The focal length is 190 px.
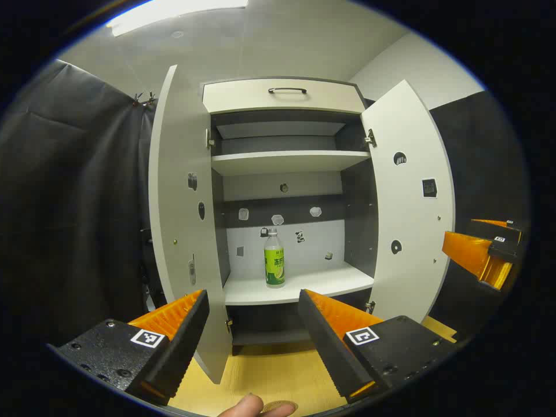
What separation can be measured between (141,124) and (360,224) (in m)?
1.112

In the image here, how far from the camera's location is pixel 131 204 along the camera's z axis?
1.974 feet

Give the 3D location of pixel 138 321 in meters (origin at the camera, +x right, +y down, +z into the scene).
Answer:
(-0.082, 0.080, 0.069)

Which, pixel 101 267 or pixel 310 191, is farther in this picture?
pixel 310 191

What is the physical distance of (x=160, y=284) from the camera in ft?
2.238

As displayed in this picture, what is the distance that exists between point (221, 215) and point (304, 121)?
46.3 centimetres

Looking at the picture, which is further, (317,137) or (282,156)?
(317,137)

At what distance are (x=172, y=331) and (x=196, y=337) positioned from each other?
28mm

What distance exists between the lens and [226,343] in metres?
0.366

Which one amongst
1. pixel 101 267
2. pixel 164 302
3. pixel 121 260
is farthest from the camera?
pixel 164 302

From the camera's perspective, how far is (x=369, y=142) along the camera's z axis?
18.18 inches

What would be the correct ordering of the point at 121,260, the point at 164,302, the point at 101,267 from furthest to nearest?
the point at 164,302
the point at 121,260
the point at 101,267

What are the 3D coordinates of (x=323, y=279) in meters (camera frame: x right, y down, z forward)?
(0.159, 0.266, 0.567)

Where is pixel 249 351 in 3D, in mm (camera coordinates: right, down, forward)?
(-77, 581, 469)

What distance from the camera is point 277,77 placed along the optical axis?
1.442ft

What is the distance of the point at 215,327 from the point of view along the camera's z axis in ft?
1.029

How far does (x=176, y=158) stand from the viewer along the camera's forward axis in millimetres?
238

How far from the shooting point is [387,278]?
40.5 centimetres

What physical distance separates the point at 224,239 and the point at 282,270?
0.240 metres

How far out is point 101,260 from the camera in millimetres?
386

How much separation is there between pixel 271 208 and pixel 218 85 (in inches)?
20.96

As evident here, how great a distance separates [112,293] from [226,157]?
27.07 inches

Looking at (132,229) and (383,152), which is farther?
(132,229)
